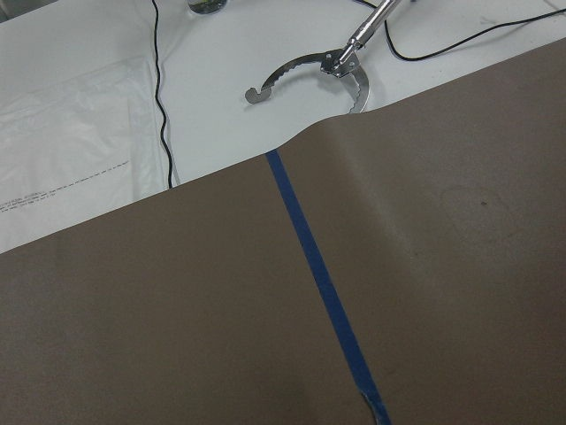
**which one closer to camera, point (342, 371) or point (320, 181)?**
Point (342, 371).

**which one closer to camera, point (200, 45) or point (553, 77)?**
Point (553, 77).

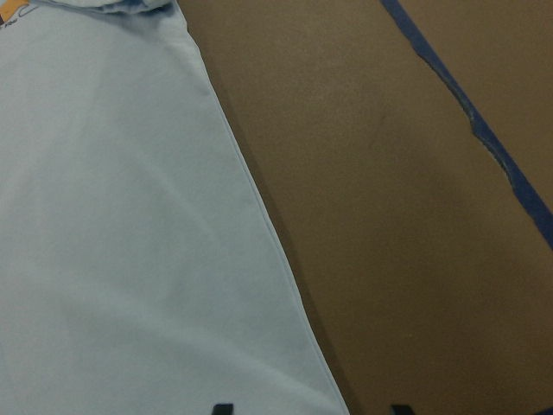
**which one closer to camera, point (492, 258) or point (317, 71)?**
Point (492, 258).

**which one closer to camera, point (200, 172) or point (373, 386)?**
Point (373, 386).

